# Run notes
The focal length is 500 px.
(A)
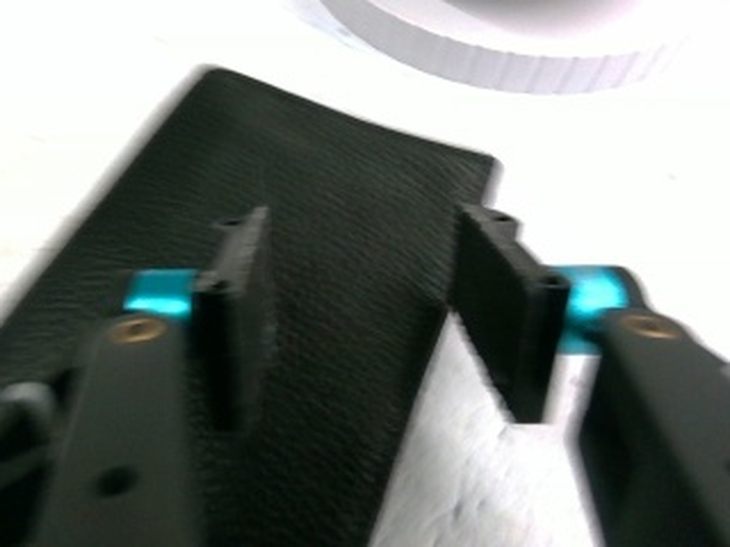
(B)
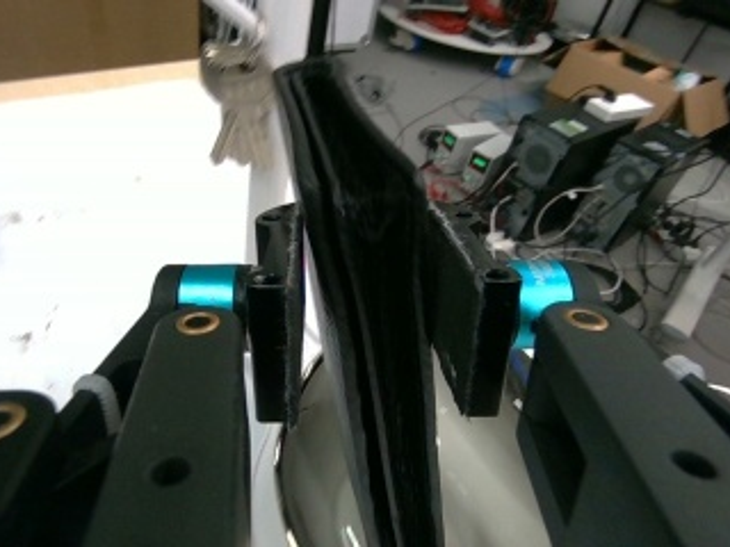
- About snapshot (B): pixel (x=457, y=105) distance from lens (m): 2.33
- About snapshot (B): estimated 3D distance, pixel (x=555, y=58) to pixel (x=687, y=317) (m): 1.93
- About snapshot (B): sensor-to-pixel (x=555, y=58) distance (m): 2.81
